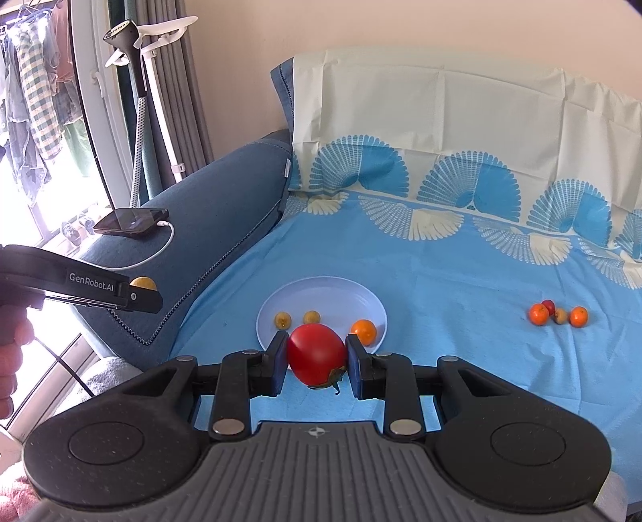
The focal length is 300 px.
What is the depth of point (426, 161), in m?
0.67
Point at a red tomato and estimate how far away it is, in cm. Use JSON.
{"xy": [317, 354], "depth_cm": 12.1}
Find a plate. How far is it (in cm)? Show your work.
Position in the image: (321, 291)
Endpoints: (259, 310), (386, 315)
Size in pixels = √((386 - 259)² + (315 - 310)²) = 127 px
True size ≈ 20.0 cm
Distance from the camera = focal length × true size / size in pixels = 300 × 20.0 / 127 = 47.2 cm
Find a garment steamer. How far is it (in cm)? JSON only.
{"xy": [133, 52], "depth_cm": 56.9}
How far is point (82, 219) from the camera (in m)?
1.90
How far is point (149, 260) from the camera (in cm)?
41.1
